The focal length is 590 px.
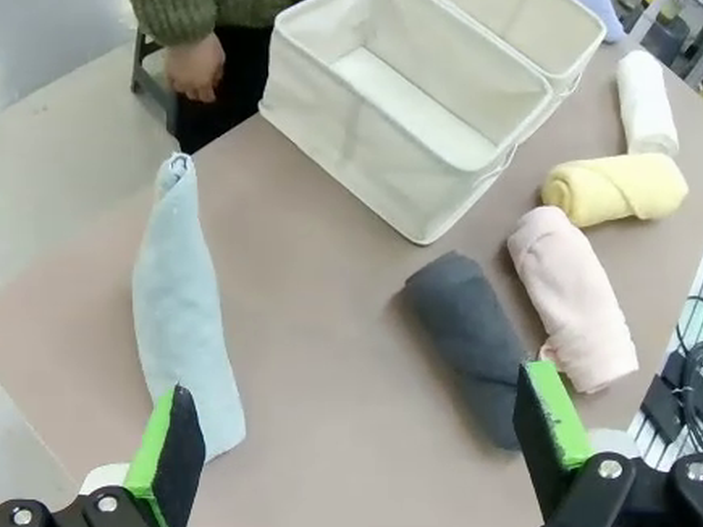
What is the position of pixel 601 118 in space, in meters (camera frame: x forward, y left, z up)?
(0.872, -0.409, 0.226)

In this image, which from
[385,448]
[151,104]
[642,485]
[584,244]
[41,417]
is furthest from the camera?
[151,104]

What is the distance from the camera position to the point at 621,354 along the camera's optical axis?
1.906ft

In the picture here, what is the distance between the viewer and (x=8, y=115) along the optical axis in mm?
1591

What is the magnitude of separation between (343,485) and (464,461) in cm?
12.7

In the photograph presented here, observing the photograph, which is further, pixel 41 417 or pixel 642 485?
pixel 41 417

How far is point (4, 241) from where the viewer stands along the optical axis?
1406mm

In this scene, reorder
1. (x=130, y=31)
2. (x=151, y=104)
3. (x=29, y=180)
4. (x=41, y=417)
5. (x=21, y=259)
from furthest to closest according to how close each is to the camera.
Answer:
(x=130, y=31), (x=151, y=104), (x=29, y=180), (x=21, y=259), (x=41, y=417)

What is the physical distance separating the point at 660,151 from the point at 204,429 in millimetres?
750

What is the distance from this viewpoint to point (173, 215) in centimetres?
40.5

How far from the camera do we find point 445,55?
28.73 inches

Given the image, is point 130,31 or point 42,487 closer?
point 42,487

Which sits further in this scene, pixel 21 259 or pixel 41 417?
pixel 21 259

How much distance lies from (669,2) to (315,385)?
242.3cm

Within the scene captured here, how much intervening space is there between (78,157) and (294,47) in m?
1.252

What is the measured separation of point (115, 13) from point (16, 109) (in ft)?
1.880

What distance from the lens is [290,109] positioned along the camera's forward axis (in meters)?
0.659

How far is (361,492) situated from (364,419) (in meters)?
0.072

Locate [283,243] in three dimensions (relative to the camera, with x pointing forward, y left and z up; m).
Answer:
(0.629, 0.073, 0.022)

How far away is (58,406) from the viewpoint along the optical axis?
48.8 centimetres

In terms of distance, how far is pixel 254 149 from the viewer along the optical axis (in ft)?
2.212

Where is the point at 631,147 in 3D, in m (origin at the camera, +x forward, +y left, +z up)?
(0.814, -0.429, 0.168)

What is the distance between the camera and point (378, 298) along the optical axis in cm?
62.6
